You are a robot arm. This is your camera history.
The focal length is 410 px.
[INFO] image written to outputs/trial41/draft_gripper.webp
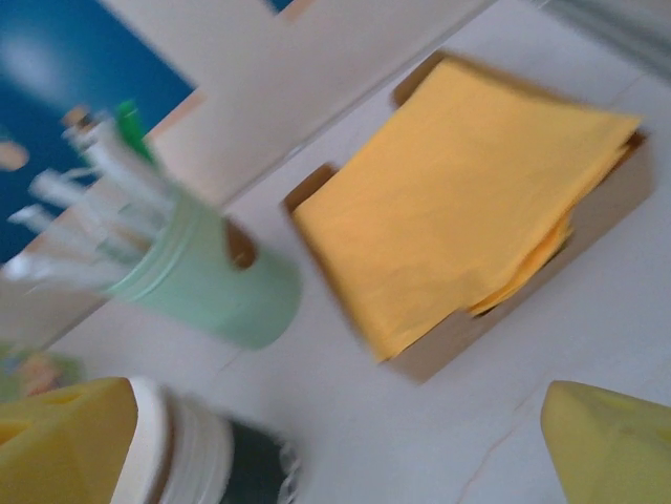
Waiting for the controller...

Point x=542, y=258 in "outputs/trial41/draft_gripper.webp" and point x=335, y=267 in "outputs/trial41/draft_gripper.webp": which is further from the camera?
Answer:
Point x=335, y=267 in "outputs/trial41/draft_gripper.webp".
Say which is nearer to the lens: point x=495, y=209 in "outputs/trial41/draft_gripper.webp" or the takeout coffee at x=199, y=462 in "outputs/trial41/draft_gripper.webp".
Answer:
The takeout coffee at x=199, y=462 in "outputs/trial41/draft_gripper.webp".
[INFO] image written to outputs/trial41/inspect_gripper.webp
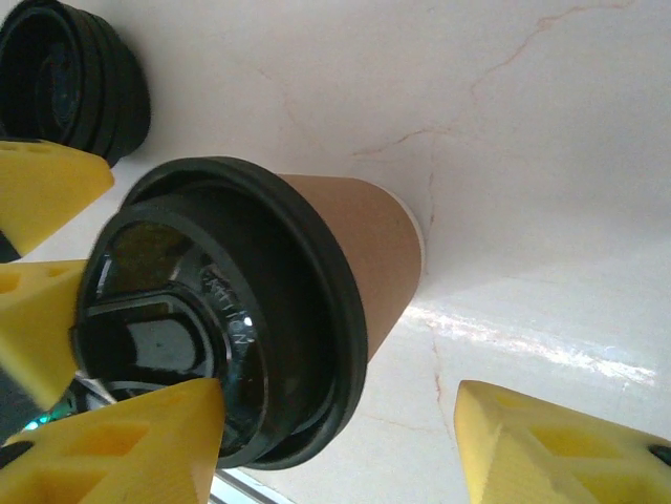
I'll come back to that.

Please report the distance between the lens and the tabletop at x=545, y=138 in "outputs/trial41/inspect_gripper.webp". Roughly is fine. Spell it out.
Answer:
One hundred forty millimetres.
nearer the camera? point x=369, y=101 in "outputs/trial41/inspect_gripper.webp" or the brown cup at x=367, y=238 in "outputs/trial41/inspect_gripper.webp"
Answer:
The brown cup at x=367, y=238 in "outputs/trial41/inspect_gripper.webp".
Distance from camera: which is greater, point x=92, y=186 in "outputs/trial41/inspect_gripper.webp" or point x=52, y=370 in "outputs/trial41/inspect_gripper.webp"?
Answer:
Point x=92, y=186 in "outputs/trial41/inspect_gripper.webp".
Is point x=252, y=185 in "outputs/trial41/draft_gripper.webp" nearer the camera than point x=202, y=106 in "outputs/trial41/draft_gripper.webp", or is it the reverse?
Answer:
Point x=202, y=106 in "outputs/trial41/draft_gripper.webp".
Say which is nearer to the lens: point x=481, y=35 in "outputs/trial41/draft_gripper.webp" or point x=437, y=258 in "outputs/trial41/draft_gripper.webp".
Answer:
Point x=437, y=258 in "outputs/trial41/draft_gripper.webp".
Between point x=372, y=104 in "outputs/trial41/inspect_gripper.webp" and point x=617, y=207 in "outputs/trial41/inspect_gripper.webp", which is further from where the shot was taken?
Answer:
Point x=372, y=104 in "outputs/trial41/inspect_gripper.webp".
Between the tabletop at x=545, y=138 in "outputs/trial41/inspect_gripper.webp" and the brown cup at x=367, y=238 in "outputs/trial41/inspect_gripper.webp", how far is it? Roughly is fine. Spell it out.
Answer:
Seventy-four millimetres.
